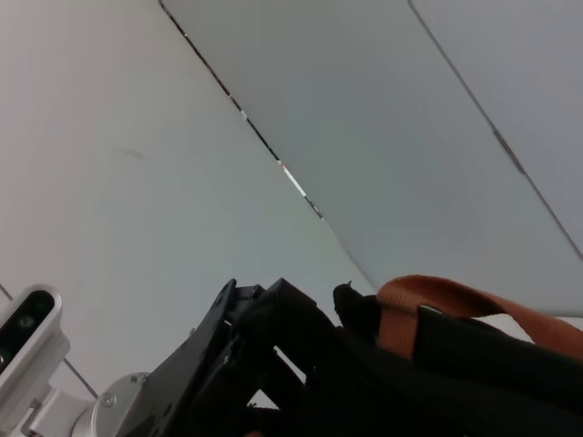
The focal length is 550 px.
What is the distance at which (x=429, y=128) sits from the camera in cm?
56.1

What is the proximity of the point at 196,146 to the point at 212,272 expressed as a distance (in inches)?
7.18

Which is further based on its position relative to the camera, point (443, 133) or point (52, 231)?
point (52, 231)

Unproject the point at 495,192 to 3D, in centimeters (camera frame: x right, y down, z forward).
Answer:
(19.6, -2.7, 55.0)

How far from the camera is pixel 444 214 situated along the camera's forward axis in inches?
24.76

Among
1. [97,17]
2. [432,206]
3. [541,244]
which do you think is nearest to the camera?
[541,244]

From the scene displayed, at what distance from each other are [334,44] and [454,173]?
0.607ft

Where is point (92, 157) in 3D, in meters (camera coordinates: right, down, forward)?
(-0.274, -0.083, 0.741)

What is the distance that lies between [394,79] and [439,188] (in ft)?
0.44

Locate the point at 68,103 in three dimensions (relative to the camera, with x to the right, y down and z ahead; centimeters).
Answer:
(-30.2, -15.4, 73.4)

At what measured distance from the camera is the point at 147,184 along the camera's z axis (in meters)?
0.76

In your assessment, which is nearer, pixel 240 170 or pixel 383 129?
pixel 383 129

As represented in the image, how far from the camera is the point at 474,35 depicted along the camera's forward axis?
45.6cm

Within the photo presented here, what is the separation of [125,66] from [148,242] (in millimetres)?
244

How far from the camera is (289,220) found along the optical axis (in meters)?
0.83

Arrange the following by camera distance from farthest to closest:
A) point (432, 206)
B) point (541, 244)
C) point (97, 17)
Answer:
point (97, 17)
point (432, 206)
point (541, 244)

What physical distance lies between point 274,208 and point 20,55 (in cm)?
39.0

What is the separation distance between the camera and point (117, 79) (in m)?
0.76

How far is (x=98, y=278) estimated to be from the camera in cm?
73.6

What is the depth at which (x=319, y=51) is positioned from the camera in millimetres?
610

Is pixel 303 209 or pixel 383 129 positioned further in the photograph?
pixel 303 209

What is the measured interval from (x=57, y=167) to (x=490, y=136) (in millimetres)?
536

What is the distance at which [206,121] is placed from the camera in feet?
2.60
